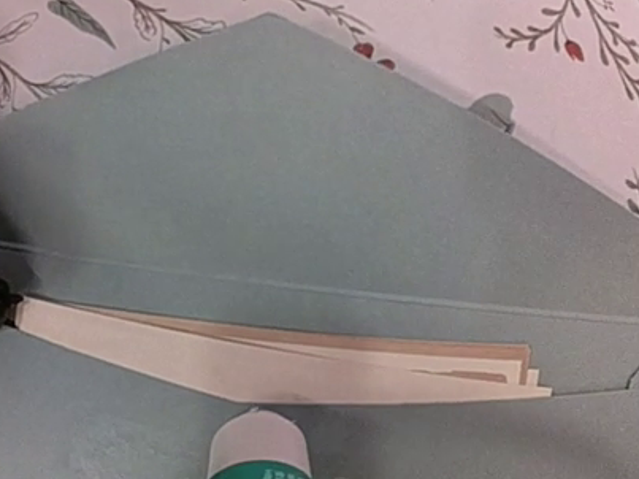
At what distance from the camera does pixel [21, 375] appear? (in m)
0.121

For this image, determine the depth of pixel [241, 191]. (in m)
0.126

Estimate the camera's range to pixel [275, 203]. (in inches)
4.9

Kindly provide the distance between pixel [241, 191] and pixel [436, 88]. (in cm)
5.4

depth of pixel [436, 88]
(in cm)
12.9

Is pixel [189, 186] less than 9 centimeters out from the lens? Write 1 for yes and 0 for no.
0

